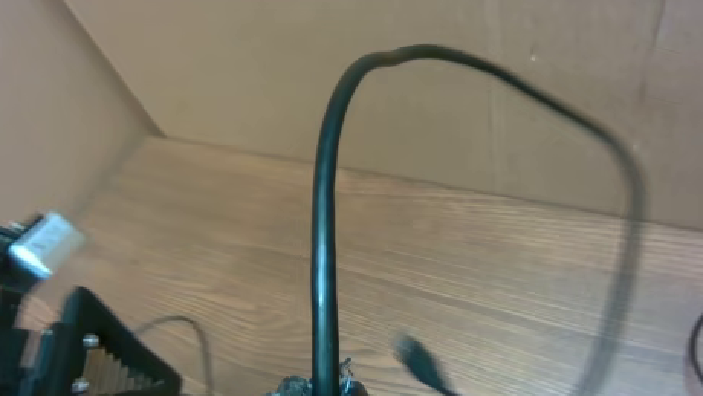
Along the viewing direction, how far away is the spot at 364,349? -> 59.1 cm
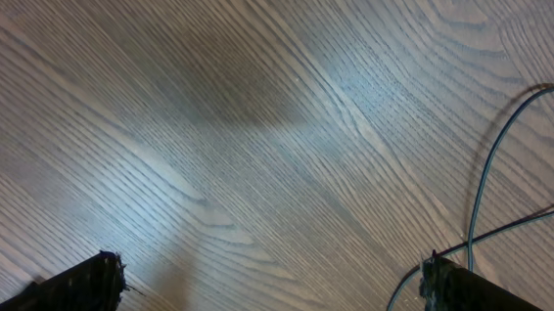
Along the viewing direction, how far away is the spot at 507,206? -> 31.4 cm
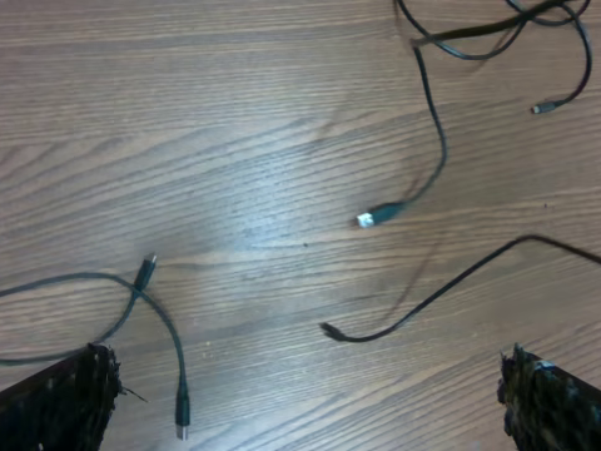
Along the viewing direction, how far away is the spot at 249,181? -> 40.3 cm
